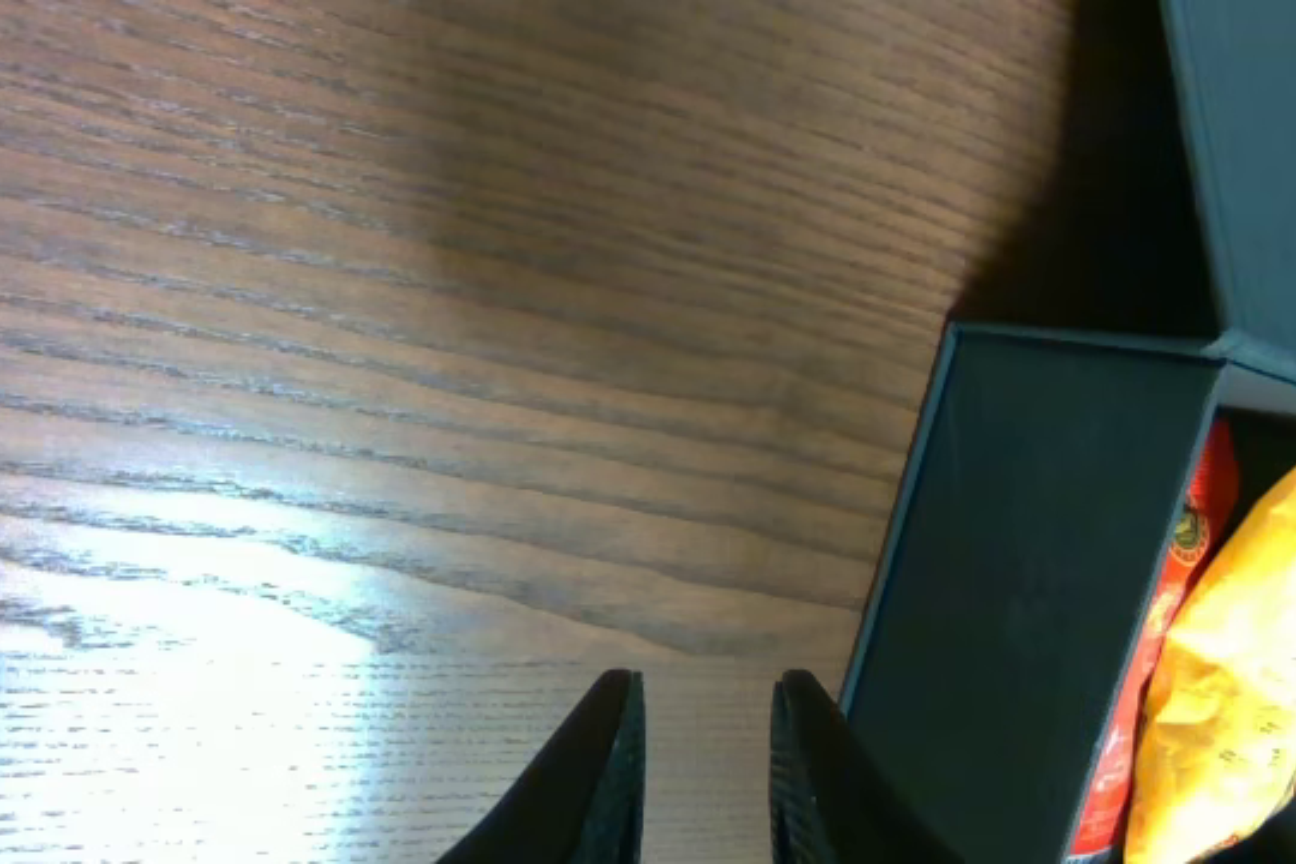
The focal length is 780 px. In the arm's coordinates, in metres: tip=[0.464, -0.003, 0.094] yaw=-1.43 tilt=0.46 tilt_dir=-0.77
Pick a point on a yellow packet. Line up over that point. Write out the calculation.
Yellow packet: at (1258, 658)
Going straight down, the gripper lands at: (541, 499)
Error right in the picture ≈ 0.203 m
Error up in the picture ≈ -0.055 m
Picture right, in the arm's axes = (cos(yaw), sin(yaw)) = (cos(-1.43), sin(-1.43)) = (0.140, -0.990)
Picture up, in the arm's axes = (-sin(yaw), cos(yaw)) = (0.990, 0.140)
Move = error right * picture right + error up * picture up = 0.203 * (0.140, -0.990) + (-0.055) * (0.990, 0.140) = (-0.026, -0.209) m
Target = tip + move = (0.464, -0.003) + (-0.026, -0.209) = (0.438, -0.212) m
Distance to move = sqrt((-0.026)^2 + (-0.209)^2) = 0.211 m
Lined up before moving (within 0.02 m)? 0.211 >= 0.02, so no
